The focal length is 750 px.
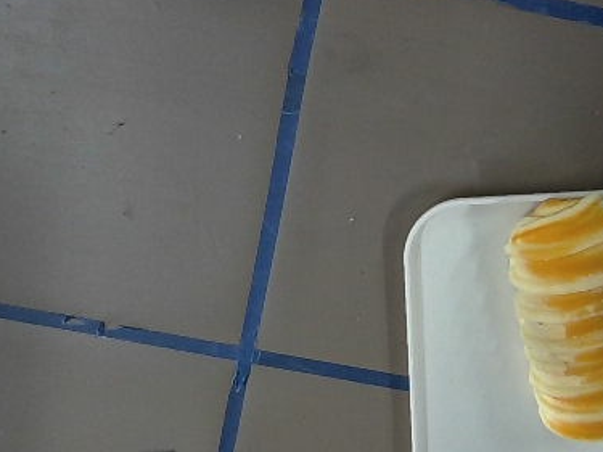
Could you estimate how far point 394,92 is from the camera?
1.342 ft

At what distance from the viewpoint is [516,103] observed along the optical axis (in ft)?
1.33

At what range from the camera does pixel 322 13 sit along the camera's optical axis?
0.40 meters

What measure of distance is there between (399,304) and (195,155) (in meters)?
0.15

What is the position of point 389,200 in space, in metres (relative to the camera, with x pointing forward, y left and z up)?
(0.428, -0.051, 0.015)

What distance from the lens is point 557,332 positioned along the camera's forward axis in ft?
1.33

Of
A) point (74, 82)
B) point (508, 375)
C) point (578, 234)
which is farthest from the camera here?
point (508, 375)

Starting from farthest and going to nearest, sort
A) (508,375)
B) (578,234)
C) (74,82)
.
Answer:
(508,375)
(74,82)
(578,234)

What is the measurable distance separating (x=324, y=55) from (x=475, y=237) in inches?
5.33

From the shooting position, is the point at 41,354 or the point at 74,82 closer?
the point at 74,82

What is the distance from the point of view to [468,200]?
41.7 cm

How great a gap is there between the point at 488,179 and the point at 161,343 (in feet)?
0.72

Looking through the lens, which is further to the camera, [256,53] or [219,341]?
[219,341]

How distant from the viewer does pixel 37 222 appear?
1.459 ft

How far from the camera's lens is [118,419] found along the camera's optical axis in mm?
481

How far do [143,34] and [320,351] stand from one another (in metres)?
0.21

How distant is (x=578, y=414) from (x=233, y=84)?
0.877 feet

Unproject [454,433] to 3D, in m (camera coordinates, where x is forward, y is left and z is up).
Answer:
(0.469, -0.096, -0.130)

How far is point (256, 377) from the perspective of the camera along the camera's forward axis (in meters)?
0.47

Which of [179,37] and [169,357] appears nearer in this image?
[179,37]

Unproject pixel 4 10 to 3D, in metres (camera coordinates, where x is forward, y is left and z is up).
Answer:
(0.409, 0.160, 0.116)

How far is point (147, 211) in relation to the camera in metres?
0.44

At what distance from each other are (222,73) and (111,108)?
6.6 cm
